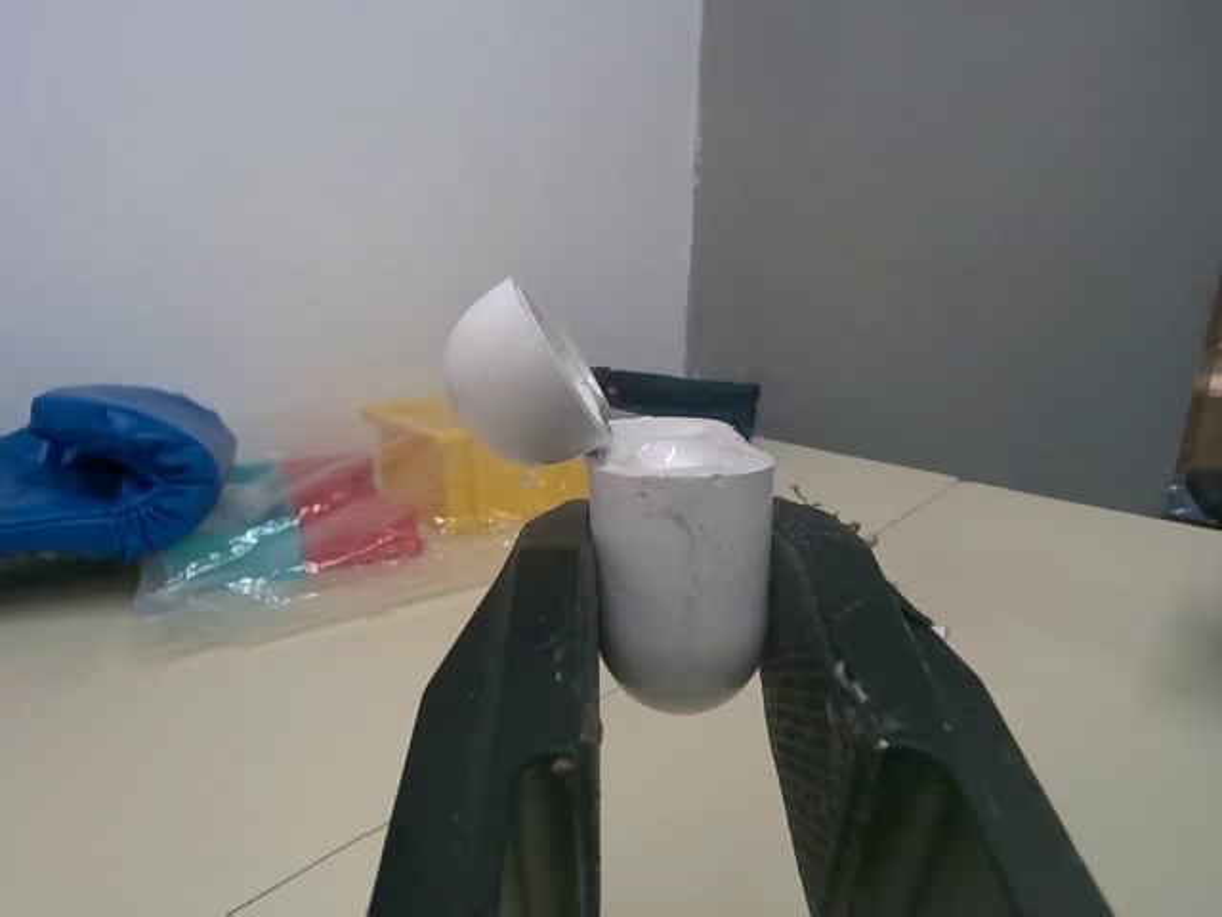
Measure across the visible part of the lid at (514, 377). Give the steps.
Actual span ≈ 2.0 cm
Endpoints: (467, 310), (572, 458)
Span in the image = √((572 − 467)² + (458 − 310)²) = 181 px
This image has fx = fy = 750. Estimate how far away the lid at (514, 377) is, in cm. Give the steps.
Distance = focal length × actual span ÷ span in the image = 750 × 2.0 ÷ 181 = 8.3 cm
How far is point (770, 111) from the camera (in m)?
0.85
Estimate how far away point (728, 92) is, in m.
0.88
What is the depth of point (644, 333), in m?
0.91
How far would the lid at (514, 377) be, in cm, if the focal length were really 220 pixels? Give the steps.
Distance = focal length × actual span ÷ span in the image = 220 × 2.0 ÷ 181 = 2.4 cm
